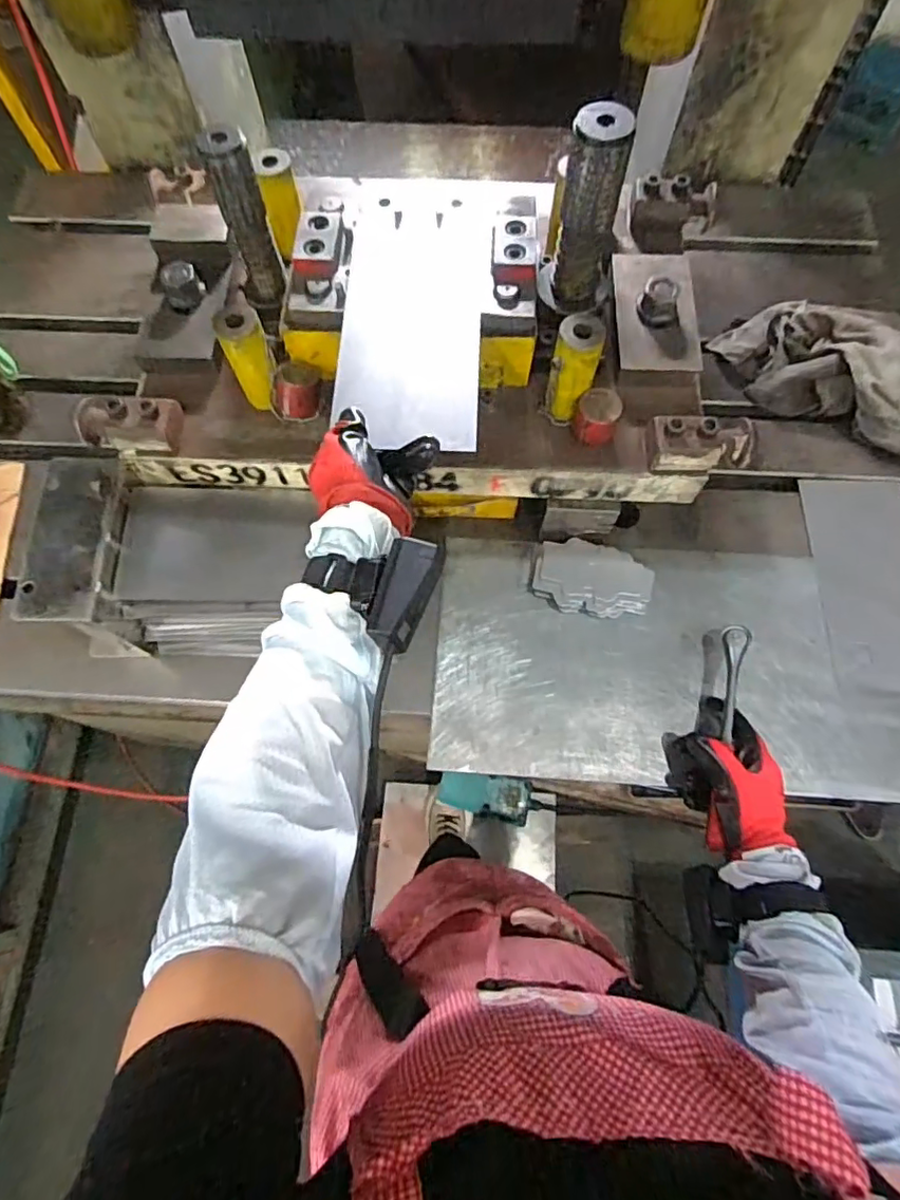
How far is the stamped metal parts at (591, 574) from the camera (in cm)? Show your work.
Edge pixels: (531, 569), (652, 589)
Physical size ≈ 13.4 cm
Size in the image = sqrt((652 - 531)^2 + (589 - 569)^2) = 123 px
Focal length ≈ 600 px
Distance = focal length * physical size / size in the image = 600 * 13.4 / 123 = 65.4 cm
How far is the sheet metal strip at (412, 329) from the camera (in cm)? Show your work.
Edge pixels: (418, 206), (397, 448)
Physical size ≈ 21.5 cm
Size in the image = sqrt((418 - 397)^2 + (448 - 206)^2) = 243 px
Distance = focal length * physical size / size in the image = 600 * 21.5 / 243 = 53.1 cm
